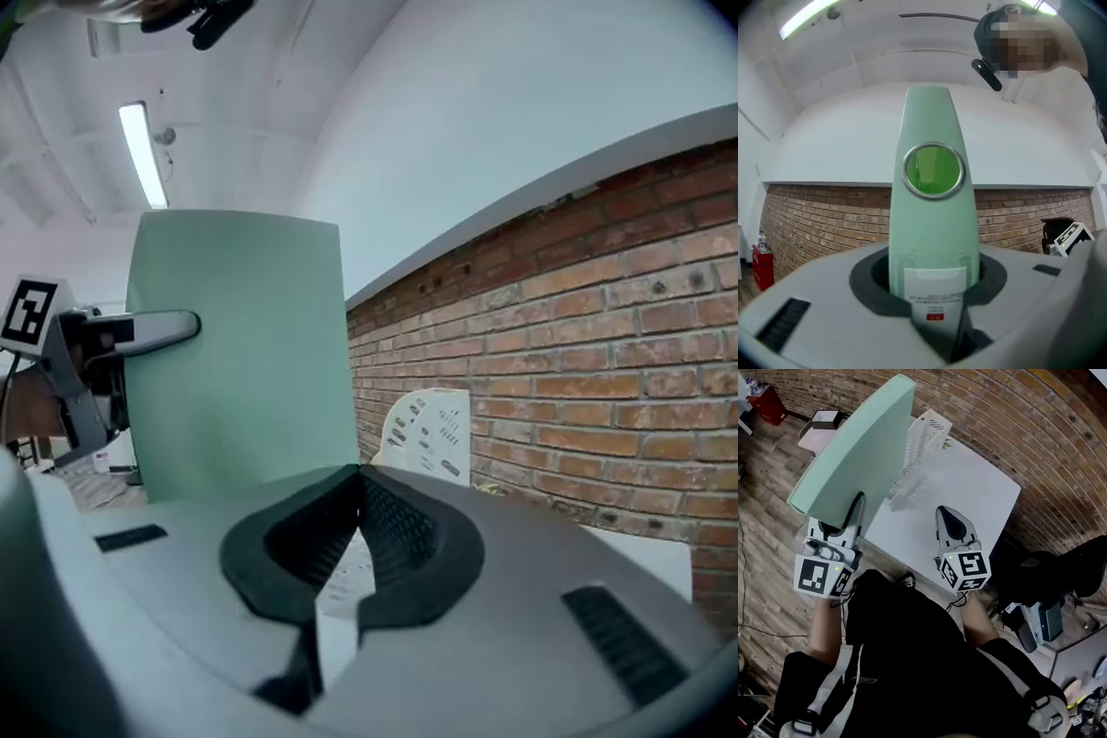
Depth estimate for the folder at (241, 355), please. Measure in metres.

It's roughly 0.17 meters from the lens.

Depth estimate for the spot at pixel (531, 244), please. Measure in metres.

It's roughly 0.41 meters from the lens.

Depth estimate for the file holder at (429, 433), please. Measure in metres.

It's roughly 0.29 meters from the lens.

Depth estimate for the spot at pixel (386, 294), please. Measure in metres.

It's roughly 0.94 meters from the lens.

Depth estimate for the spot at pixel (438, 216), please. Measure in metres.

It's roughly 0.48 meters from the lens.

Depth estimate for the spot at pixel (453, 282), please. Measure in metres.

It's roughly 0.64 meters from the lens.

Checking: how far is the spot at pixel (294, 361) from my camera right now? Measure in metres.

Approximately 0.19 meters.

How far is the file holder at (429, 433) from the folder at (241, 355)? Measure in metres.

Close to 0.24 meters.

